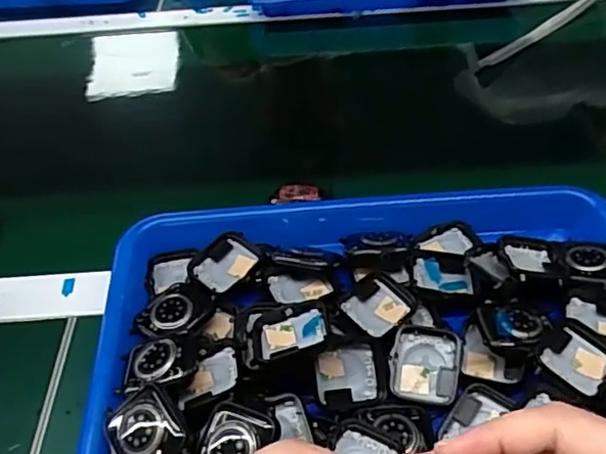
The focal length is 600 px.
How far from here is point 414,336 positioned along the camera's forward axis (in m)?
0.340

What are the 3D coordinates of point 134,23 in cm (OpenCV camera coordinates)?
(-20.8, -25.2, 74.0)

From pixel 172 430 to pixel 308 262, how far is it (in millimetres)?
133

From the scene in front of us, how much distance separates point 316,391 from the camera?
0.313 metres

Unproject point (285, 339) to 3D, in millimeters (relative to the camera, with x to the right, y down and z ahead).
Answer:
(-10, 62, 327)

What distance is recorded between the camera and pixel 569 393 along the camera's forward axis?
298 millimetres

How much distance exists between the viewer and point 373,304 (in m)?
0.361

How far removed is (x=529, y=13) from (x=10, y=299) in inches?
25.24

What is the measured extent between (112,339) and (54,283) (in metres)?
0.114

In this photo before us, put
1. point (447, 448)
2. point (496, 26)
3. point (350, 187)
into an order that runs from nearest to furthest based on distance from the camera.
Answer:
point (447, 448) < point (496, 26) < point (350, 187)

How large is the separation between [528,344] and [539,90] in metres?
0.686

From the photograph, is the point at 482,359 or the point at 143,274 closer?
the point at 482,359

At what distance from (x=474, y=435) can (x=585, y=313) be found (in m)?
0.177

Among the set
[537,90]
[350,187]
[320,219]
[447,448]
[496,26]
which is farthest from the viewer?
[350,187]

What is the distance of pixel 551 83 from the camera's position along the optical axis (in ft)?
2.965

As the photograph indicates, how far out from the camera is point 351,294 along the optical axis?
35.7 centimetres

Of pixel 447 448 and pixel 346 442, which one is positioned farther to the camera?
pixel 346 442

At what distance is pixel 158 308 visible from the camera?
352 mm

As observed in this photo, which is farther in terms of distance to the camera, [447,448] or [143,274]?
[143,274]

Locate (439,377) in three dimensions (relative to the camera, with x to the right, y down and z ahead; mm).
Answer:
(75, 83, 329)

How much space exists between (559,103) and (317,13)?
39.5cm

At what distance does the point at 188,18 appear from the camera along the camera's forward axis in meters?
0.730

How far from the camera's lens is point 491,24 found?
2.377ft
